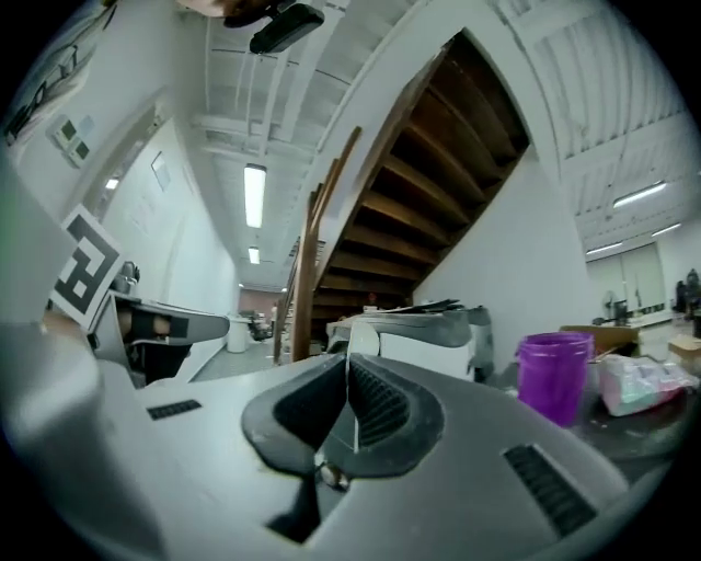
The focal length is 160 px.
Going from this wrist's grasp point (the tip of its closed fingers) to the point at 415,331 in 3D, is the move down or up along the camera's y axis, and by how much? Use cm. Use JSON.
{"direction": "down", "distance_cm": 14.7}

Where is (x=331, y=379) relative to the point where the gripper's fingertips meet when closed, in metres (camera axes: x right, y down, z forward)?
(-0.004, 0.010, -0.018)

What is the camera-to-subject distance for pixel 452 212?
1268mm

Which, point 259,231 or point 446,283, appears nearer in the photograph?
point 446,283

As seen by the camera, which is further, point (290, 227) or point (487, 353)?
point (290, 227)

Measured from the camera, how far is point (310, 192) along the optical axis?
1718mm

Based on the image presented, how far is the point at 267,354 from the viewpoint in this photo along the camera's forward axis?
3290 mm

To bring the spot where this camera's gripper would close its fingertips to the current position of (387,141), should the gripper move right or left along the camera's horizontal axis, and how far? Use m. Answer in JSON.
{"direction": "right", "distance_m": 0.218}

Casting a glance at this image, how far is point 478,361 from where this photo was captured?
0.871 metres

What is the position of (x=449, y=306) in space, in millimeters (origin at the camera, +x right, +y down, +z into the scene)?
(446, 143, 664)

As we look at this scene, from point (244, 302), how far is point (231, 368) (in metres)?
2.195

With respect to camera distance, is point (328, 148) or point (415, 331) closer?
point (415, 331)

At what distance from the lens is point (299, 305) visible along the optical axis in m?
1.413

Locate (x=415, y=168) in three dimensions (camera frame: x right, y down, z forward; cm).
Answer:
(48.8, -78.1, 105.0)

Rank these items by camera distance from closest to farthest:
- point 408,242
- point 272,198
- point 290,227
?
point 408,242 < point 272,198 < point 290,227

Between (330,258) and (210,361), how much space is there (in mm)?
3015

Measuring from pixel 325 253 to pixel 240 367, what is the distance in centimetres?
257.4

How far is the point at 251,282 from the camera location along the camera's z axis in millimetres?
4082

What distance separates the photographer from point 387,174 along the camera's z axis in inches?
37.48

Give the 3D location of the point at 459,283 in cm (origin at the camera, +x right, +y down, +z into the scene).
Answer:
(114.1, 9.4, 153.0)

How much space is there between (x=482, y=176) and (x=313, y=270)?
5.963 feet

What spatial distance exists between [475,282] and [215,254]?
349.6cm

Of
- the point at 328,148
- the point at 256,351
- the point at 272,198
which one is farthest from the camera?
the point at 256,351

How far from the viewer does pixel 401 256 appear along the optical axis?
5.289 ft

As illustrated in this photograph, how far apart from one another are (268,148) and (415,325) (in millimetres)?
1944

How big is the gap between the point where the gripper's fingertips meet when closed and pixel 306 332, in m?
1.413

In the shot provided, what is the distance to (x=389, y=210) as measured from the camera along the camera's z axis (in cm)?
114.0
